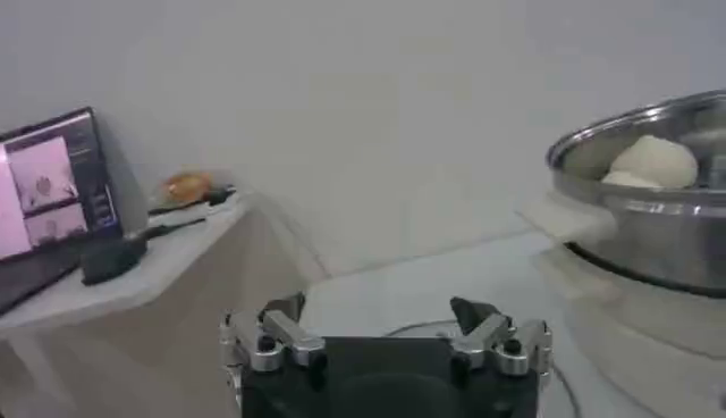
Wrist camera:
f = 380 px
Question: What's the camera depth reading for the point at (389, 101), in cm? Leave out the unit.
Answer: 65

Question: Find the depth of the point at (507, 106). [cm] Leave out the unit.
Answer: 63

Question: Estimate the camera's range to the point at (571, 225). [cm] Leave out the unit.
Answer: 28

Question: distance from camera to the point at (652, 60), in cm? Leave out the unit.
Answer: 59

